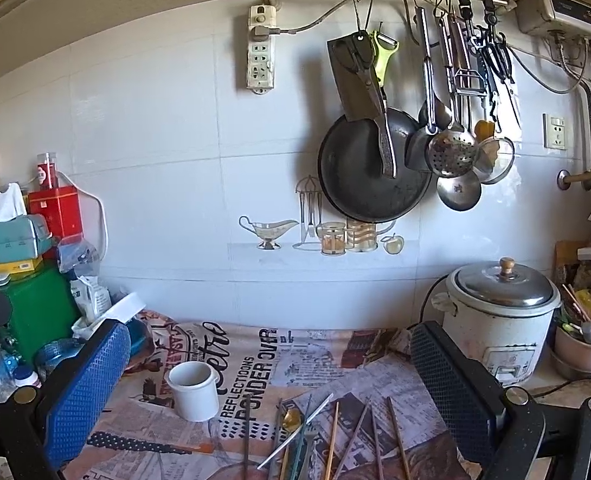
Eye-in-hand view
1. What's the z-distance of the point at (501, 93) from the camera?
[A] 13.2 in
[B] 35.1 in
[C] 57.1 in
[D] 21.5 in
D
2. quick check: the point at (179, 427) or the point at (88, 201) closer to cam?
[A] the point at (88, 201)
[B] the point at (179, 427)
B
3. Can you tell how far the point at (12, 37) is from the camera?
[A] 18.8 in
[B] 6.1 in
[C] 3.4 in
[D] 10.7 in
A
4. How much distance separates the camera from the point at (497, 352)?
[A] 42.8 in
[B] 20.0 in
B
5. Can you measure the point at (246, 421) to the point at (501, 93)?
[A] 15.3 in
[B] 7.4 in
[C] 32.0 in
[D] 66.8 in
C
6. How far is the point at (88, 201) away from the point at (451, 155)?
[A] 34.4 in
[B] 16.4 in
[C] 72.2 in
A
